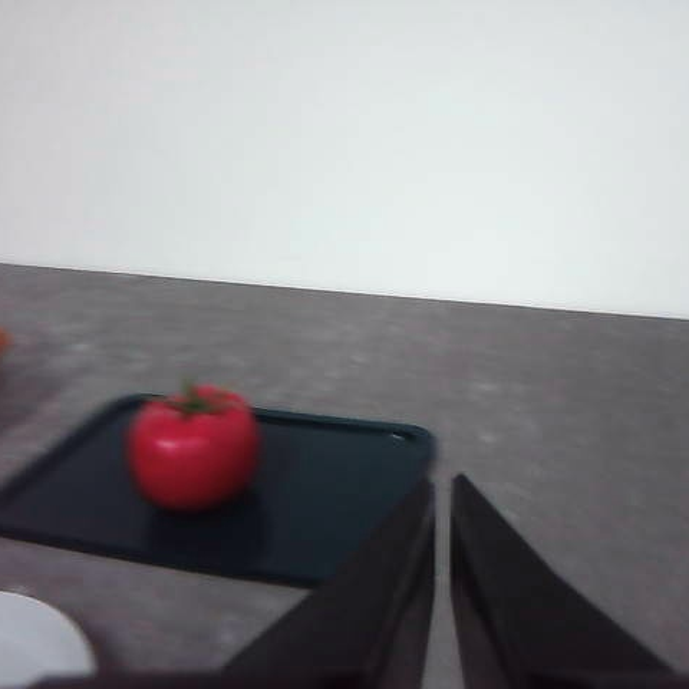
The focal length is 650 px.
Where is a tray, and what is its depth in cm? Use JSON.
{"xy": [313, 494], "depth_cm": 43.0}
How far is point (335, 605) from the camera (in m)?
0.079
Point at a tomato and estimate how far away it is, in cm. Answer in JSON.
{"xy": [191, 448], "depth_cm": 37.8}
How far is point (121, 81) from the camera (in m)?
0.728
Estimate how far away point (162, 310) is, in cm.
71.6
